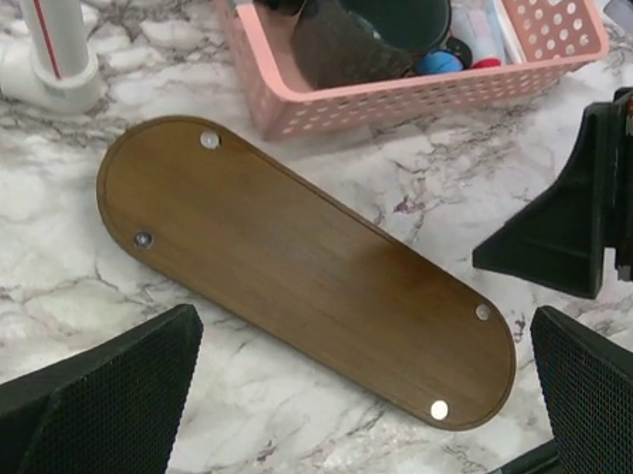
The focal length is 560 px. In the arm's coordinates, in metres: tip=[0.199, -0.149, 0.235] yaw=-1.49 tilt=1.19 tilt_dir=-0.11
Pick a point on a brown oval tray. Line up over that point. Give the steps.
Brown oval tray: pixel (197, 204)
Spot straight below the gripper: (226, 366)
Error right in the image: about -0.029 m
Error up in the image: about 0.095 m
Image right, in the arm's axes = (cos(yaw), sin(yaw)) = (cos(-1.49), sin(-1.49)) = (0.081, -0.997)
Image up, in the arm's axes = (-sin(yaw), cos(yaw)) = (0.997, 0.081)
Move = error right * image right + error up * image up = -0.029 * (0.081, -0.997) + 0.095 * (0.997, 0.081) = (0.092, 0.037) m
New position = tip + move = (0.199, -0.149) + (0.092, 0.037) = (0.291, -0.112) m
Length of the move = sqrt(0.092^2 + 0.037^2) = 0.099 m
Lined up already (within 0.02 m)? 0.099 >= 0.02, so no
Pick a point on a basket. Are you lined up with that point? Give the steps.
Basket: pixel (562, 34)
Spot straight below the gripper: (226, 366)
Error right in the image: about 0.252 m
Error up in the image: about 0.284 m
Image right, in the arm's axes = (cos(yaw), sin(yaw)) = (cos(-1.49), sin(-1.49)) = (0.081, -0.997)
Image up, in the arm's axes = (-sin(yaw), cos(yaw)) = (0.997, 0.081)
Move = error right * image right + error up * image up = 0.252 * (0.081, -0.997) + 0.284 * (0.997, 0.081) = (0.304, -0.228) m
New position = tip + move = (0.199, -0.149) + (0.304, -0.228) = (0.503, -0.377) m
Length of the move = sqrt(0.304^2 + (-0.228)^2) = 0.380 m
Lined up (within 0.02 m)? 0.380 >= 0.02, so no
